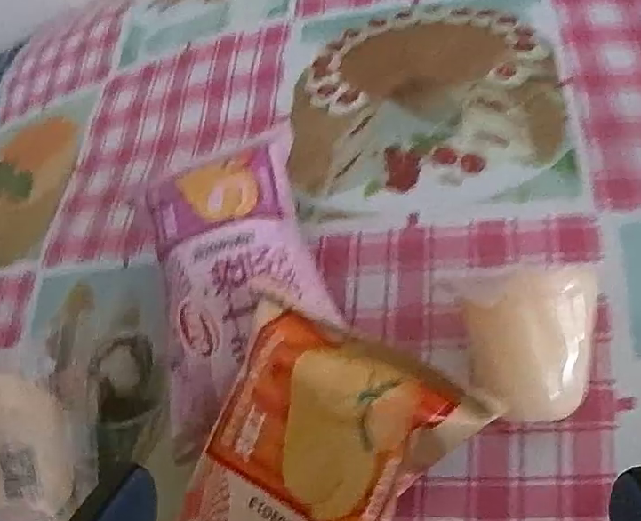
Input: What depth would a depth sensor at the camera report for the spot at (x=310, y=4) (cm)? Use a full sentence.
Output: Along the camera's viewing axis, the spot at (x=310, y=4) is 24.9 cm out.
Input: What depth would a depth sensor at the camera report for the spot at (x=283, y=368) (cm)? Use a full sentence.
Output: Along the camera's viewing axis, the spot at (x=283, y=368) is 11.6 cm out.
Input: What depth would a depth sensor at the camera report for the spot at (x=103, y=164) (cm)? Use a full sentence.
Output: Along the camera's viewing axis, the spot at (x=103, y=164) is 26.2 cm out.
